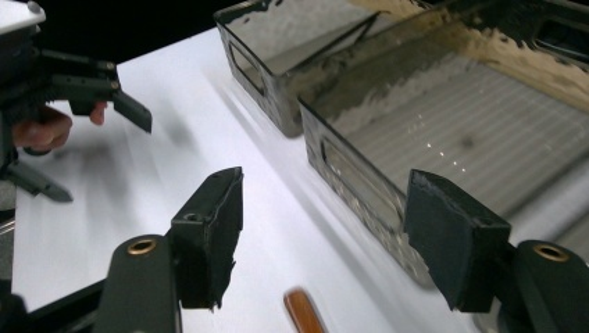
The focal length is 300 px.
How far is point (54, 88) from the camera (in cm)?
24.8
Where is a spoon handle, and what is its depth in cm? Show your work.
Location: (303, 311)
Endpoints: (292, 318), (312, 308)
Apparent span = sqrt((312 - 292)**2 + (318 - 308)**2) = 22 px
Real span ~ 1.4 cm
Depth = focal length * real span / apparent span = 300 * 1.4 / 22 = 19.1 cm
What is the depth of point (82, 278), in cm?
24.2
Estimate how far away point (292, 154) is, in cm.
29.3
